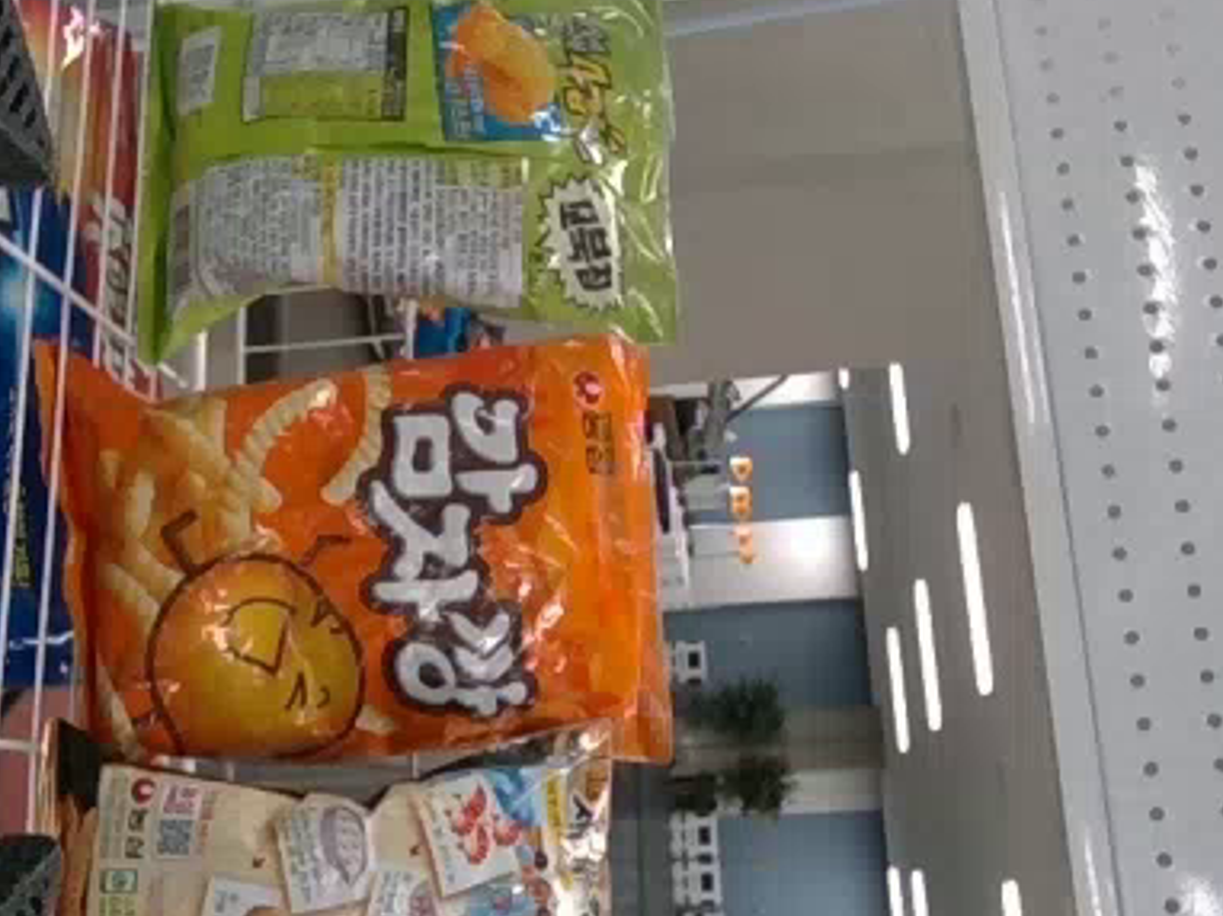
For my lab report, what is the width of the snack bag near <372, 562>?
13.9 cm.
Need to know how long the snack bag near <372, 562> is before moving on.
21.1 cm.
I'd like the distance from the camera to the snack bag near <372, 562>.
44.7 cm.
